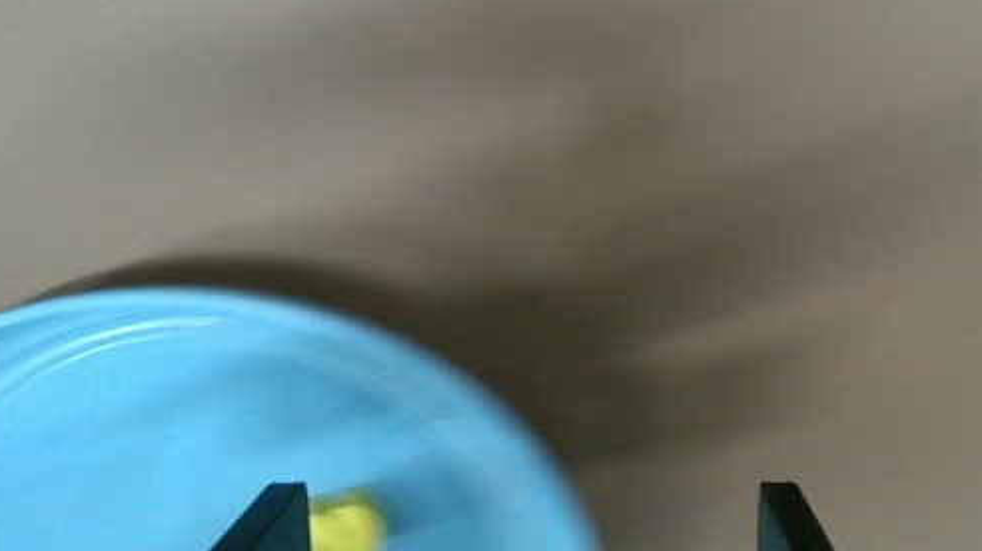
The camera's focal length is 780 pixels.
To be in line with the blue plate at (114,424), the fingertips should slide 10.9 cm to the left.
